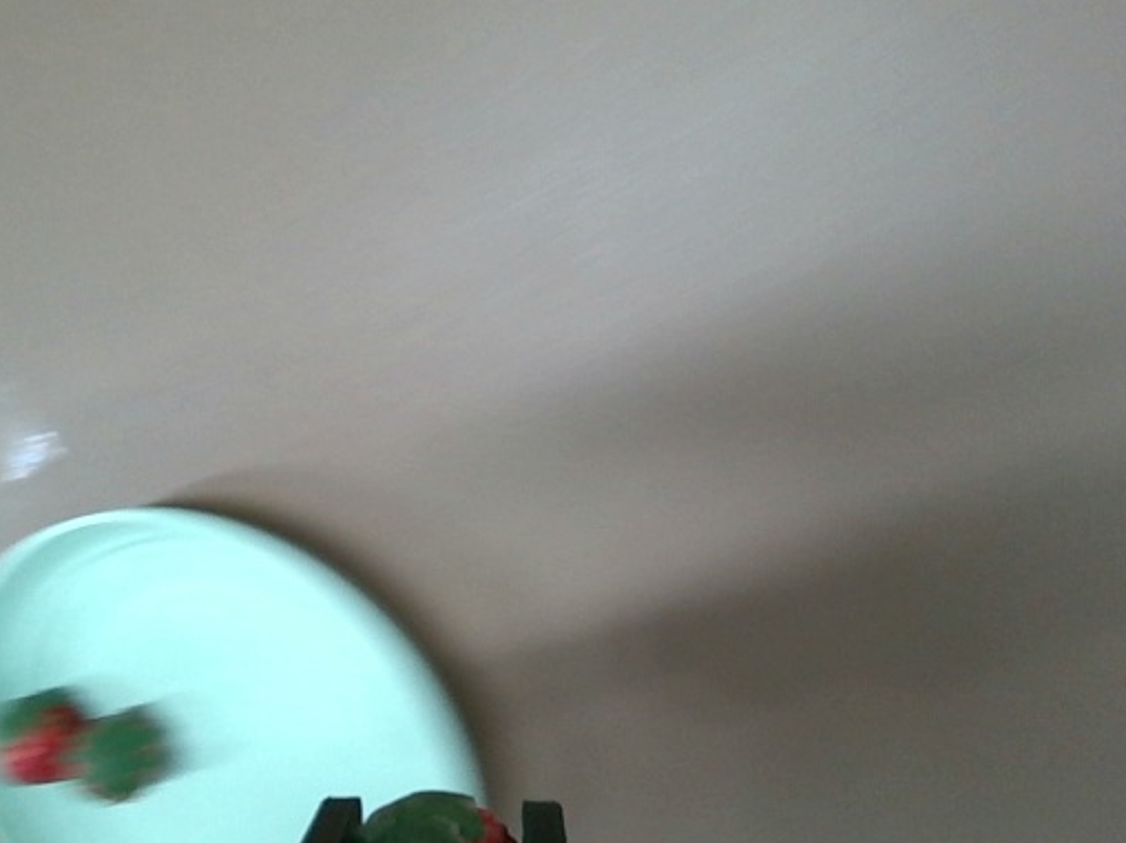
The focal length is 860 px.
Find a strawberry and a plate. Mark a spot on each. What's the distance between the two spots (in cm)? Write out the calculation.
Strawberry: at (38, 726), depth ≈ 31.1 cm
Plate: at (295, 698), depth ≈ 28.9 cm
Difference in the image plane ≈ 10.0 cm
Depth difference = 31.1 − 28.9 = 2.2 cm
Straight-line distance = √(difference in the image plane² + depth difference²) = √(10.0² + 2.2²) = 10.2 cm
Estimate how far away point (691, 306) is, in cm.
22.8
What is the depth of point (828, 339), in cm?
22.1
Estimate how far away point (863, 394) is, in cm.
22.3
